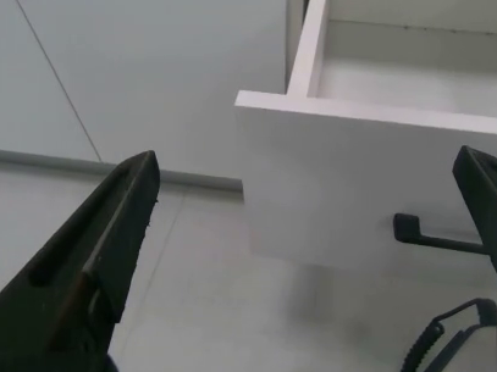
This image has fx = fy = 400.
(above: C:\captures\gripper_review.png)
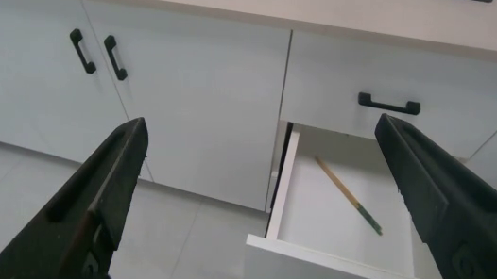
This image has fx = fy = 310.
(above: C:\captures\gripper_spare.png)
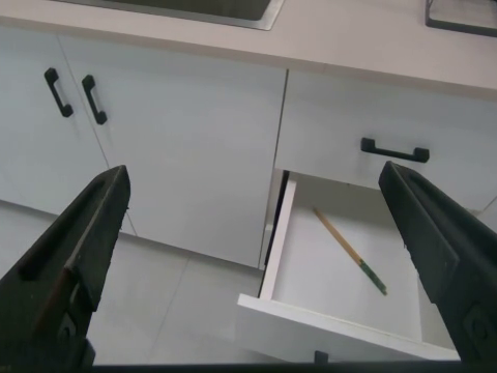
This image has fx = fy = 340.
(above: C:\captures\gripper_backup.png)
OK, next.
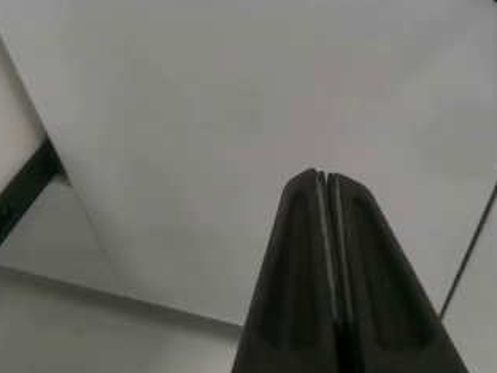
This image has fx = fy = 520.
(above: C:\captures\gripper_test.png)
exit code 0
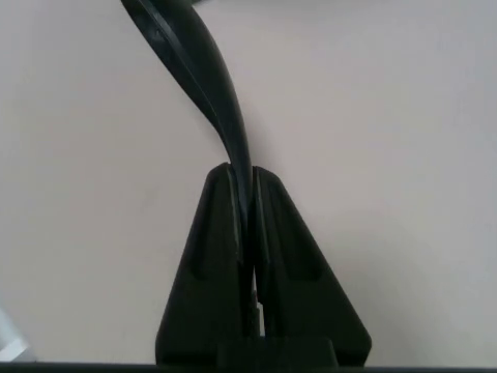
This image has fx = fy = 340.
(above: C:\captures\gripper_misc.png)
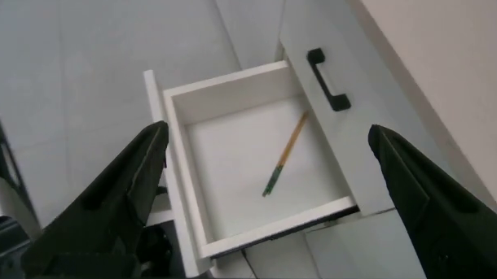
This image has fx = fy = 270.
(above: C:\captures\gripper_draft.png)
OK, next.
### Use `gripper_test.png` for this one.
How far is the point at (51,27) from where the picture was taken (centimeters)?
39.7 centimetres

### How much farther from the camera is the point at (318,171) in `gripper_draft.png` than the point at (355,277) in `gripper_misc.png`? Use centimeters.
42.1 centimetres

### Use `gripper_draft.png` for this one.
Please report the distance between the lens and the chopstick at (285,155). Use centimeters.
65.0 centimetres

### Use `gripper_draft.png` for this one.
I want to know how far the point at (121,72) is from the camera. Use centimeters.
120.1 centimetres

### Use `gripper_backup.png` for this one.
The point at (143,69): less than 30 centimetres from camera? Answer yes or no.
no

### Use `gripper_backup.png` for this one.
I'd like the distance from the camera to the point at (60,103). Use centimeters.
64.4 centimetres

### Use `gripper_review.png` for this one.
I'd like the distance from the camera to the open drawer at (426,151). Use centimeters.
28.1 centimetres

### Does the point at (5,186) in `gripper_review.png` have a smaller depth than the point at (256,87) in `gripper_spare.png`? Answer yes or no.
no

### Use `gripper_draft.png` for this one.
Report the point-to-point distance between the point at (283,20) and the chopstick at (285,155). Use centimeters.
30.5 centimetres

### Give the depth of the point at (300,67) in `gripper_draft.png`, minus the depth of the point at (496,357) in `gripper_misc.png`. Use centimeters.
24.2 centimetres

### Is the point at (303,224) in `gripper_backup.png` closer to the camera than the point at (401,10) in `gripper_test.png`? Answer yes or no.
no

